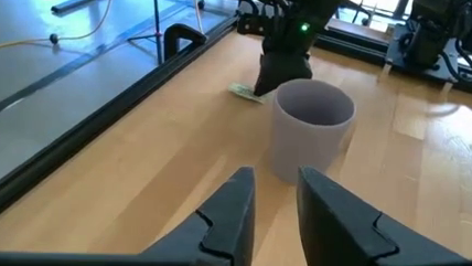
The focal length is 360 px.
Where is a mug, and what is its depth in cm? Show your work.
Location: (310, 127)
Endpoints: (270, 128), (349, 135)
Span in pixels = sqrt((349 - 270)**2 + (135 - 128)**2) = 79 px
Physical span ~ 8.5 cm
Distance = focal length * physical span / span in pixels = 360 * 8.5 / 79 = 38.7 cm
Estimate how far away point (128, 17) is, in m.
2.80
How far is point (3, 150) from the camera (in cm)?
156.9
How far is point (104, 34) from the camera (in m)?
2.52
